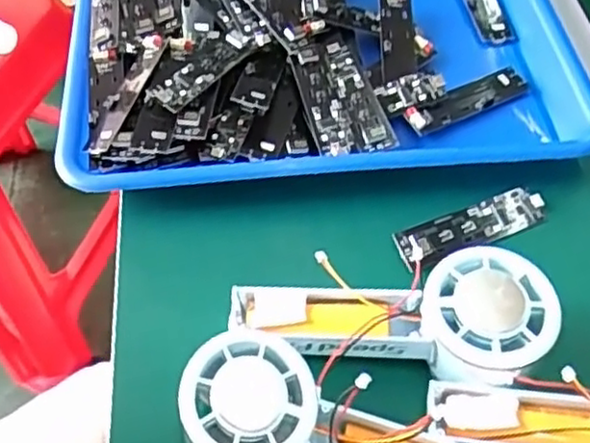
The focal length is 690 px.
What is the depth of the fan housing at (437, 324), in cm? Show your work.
Endpoints: (228, 315), (562, 315)
True size ≈ 16.6 cm
Size in the image = 562 - 228 = 334 px
Distance = focal length × true size / size in the image = 690 × 16.6 / 334 = 34.3 cm
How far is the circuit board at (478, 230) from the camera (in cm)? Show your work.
Endpoints: (399, 256), (543, 201)
True size ≈ 9.0 cm
Size in the image = √((543 - 399)² + (256 - 201)²) = 154 px
Distance = focal length × true size / size in the image = 690 × 9.0 / 154 = 40.3 cm
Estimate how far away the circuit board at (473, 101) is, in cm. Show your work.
Endpoints: (409, 125), (522, 77)
True size ≈ 8.1 cm
Size in the image = √((522 - 409)² + (125 - 77)²) = 123 px
Distance = focal length × true size / size in the image = 690 × 8.1 / 123 = 45.4 cm
